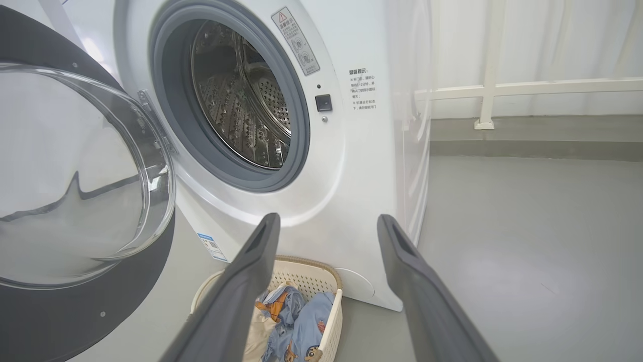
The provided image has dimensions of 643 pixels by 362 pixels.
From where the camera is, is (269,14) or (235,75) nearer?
(269,14)

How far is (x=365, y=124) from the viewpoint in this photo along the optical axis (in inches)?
11.93

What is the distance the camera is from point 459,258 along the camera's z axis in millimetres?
600

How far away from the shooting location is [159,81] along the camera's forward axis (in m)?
0.43

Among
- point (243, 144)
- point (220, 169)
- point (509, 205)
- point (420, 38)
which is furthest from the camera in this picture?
point (509, 205)

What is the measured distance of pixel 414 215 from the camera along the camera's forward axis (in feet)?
1.69

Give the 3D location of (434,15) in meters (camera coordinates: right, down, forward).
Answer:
(0.419, -0.614, 0.895)

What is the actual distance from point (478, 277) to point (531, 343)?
5.79 inches

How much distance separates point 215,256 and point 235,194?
12.16 inches

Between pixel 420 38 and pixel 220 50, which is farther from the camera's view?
pixel 220 50

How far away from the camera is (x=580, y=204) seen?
64.7 centimetres

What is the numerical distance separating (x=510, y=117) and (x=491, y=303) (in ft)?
2.88

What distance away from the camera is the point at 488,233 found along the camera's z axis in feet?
2.11

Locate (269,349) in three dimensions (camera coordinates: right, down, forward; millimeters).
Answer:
(-98, 320, 468)

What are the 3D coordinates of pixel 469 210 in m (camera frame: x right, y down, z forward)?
(0.439, 0.084, 0.725)

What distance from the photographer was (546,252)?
55.6 cm

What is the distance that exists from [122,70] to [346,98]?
0.43m

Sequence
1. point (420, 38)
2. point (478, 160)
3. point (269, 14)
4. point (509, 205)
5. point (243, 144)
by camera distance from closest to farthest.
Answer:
point (269, 14), point (420, 38), point (243, 144), point (509, 205), point (478, 160)

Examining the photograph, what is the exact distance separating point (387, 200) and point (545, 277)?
44.8cm

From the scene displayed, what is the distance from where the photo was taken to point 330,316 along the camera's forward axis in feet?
1.31

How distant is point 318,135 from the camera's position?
36.2 cm

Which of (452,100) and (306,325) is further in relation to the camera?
(452,100)

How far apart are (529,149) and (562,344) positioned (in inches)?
27.44
